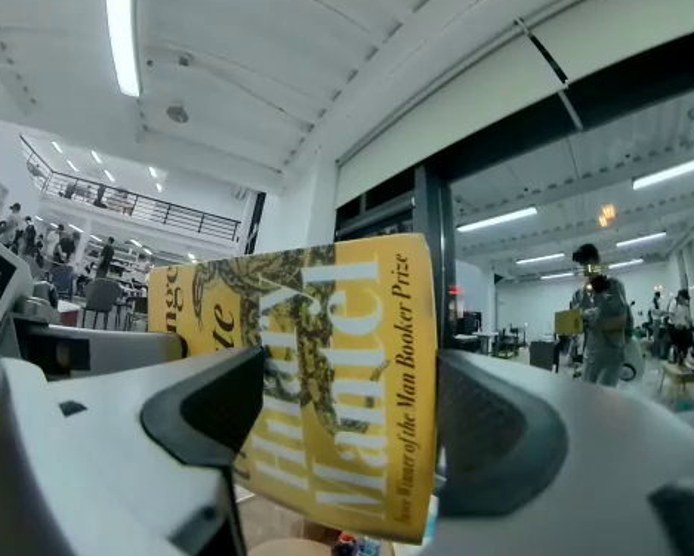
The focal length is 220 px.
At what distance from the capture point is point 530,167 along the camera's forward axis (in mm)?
1929

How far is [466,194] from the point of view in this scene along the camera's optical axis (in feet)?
8.948

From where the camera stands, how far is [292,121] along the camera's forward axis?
5.702 ft

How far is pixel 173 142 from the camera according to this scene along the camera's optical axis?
1.885 metres

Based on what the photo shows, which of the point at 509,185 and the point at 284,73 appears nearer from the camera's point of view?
the point at 284,73

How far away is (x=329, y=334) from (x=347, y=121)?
1798 mm

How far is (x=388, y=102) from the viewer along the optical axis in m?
1.194

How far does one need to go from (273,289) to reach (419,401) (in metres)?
0.075

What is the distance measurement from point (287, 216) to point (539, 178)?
3067 millimetres

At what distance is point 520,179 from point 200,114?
3683 mm

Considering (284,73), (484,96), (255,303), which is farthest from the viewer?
(284,73)

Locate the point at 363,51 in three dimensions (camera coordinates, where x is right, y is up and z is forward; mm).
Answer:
(116, 1499, 1030)

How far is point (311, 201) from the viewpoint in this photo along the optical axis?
175.2cm

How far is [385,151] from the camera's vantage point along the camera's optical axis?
1338 millimetres

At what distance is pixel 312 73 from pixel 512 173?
2436 millimetres

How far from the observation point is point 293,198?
219.3 centimetres

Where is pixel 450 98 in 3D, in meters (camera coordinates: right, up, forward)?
(0.570, 0.948, 0.901)

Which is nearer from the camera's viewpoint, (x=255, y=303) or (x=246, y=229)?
(x=255, y=303)

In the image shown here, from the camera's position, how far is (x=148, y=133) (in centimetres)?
169.8

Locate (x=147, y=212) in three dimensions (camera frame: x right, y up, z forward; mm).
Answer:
(-6397, 1885, 5458)

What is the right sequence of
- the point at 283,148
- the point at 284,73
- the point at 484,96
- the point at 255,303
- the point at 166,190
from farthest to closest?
the point at 166,190, the point at 283,148, the point at 284,73, the point at 484,96, the point at 255,303

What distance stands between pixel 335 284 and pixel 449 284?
1.149 metres
